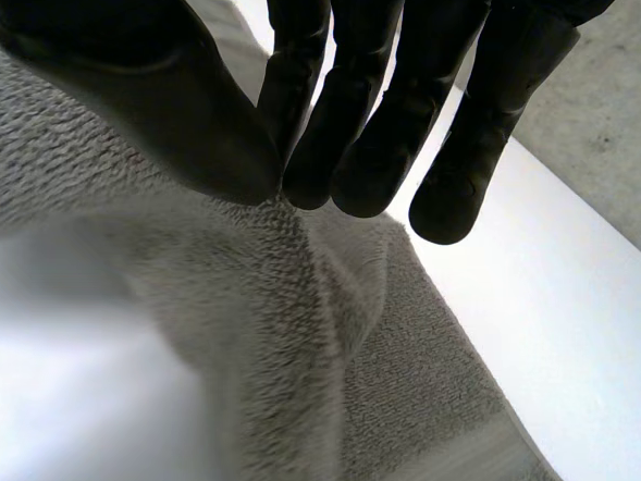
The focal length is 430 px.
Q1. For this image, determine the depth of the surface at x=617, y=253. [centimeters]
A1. About 58 centimeters.

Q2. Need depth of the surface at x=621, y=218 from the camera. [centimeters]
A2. Maybe 62 centimeters.

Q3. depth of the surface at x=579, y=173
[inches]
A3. It's roughly 25 inches from the lens.

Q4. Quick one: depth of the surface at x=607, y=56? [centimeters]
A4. 58 centimeters or so.

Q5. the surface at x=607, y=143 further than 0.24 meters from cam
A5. yes

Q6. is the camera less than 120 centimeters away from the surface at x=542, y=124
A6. yes

